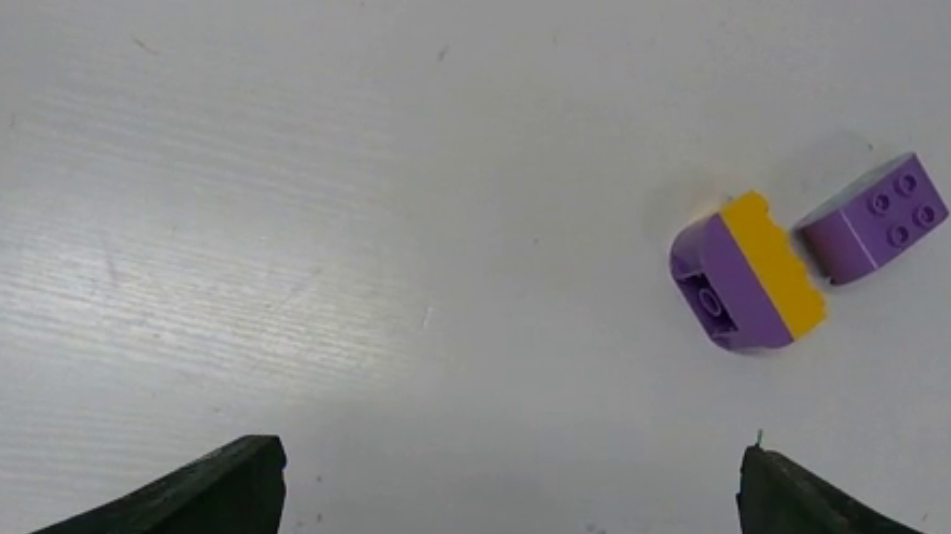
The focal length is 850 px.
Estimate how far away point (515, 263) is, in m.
0.357
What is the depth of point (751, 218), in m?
0.350
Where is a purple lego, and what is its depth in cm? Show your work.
Pixel: (891, 207)
Opposite edges: (816, 260), (931, 180)
Size in the image = √((931 − 816)² + (260 − 180)²) = 140 px
Real size ≈ 5.9 cm
Depth = focal length × real size / size in the image = 850 × 5.9 / 140 = 35.8 cm
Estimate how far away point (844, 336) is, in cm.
39.2
